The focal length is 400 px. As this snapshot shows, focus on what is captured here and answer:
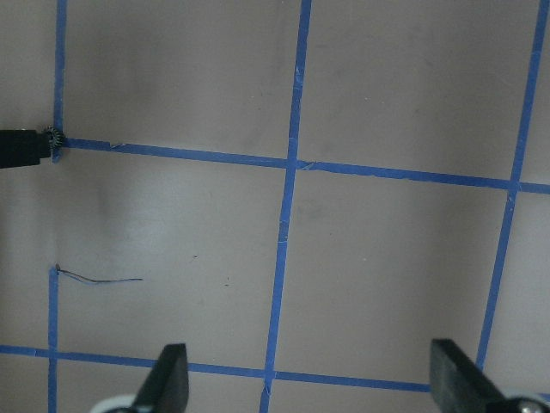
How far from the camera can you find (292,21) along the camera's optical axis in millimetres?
399

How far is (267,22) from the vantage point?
1.311 ft

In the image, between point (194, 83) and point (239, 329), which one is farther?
point (239, 329)

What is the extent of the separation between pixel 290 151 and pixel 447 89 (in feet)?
0.566

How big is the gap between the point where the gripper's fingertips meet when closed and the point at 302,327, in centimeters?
30.0

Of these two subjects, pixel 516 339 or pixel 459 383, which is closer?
pixel 459 383

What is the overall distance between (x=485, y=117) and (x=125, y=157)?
1.243 ft

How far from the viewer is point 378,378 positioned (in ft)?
1.505

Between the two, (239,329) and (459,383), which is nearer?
(459,383)

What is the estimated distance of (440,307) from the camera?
446 mm

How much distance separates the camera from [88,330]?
45.0 centimetres

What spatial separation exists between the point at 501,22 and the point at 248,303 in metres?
0.392

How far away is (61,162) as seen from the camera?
0.421 meters

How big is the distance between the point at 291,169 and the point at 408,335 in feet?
0.752

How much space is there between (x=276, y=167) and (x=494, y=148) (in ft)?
0.755

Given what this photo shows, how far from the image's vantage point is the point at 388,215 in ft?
1.411

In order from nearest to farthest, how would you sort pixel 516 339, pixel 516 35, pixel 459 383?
1. pixel 459 383
2. pixel 516 35
3. pixel 516 339

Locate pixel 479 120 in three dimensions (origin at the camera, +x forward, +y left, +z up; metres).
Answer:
(0.415, -0.210, 0.089)

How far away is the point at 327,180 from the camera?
1.392ft

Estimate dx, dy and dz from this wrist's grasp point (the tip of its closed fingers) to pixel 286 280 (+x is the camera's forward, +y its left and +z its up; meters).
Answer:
(0.281, 0.001, -0.024)

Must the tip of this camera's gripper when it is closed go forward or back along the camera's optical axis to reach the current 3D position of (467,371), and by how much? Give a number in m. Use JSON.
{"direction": "back", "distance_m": 0.040}

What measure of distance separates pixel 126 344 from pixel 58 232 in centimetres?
14.5

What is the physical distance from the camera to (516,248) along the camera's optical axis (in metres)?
0.436

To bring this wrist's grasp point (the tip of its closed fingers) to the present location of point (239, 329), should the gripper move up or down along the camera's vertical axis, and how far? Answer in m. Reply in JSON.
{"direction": "down", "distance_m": 0.081}

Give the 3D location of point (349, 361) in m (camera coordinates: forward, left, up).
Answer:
(0.456, -0.083, -0.177)

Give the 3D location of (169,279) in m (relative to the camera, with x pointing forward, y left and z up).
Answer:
(0.441, 0.118, -0.080)

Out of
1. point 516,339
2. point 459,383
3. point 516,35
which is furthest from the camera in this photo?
point 516,339
